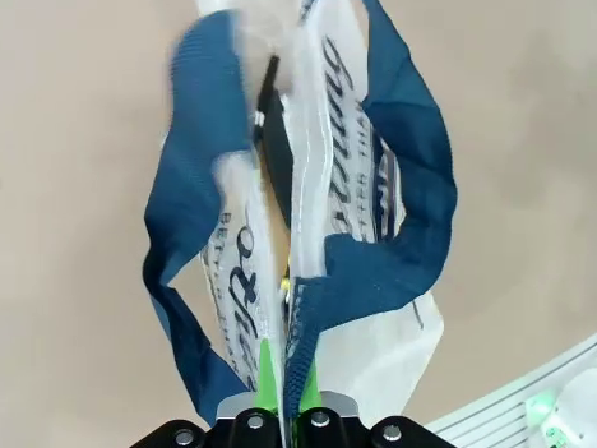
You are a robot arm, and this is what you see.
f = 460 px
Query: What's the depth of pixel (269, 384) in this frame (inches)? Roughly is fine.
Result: 5 in
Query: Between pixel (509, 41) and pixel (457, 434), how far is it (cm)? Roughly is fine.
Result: 58 cm
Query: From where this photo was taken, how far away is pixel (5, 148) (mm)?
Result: 361 mm
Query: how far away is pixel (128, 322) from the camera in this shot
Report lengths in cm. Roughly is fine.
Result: 41 cm
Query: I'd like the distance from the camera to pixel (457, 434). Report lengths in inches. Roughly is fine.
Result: 26 in
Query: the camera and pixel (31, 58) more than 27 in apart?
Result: no
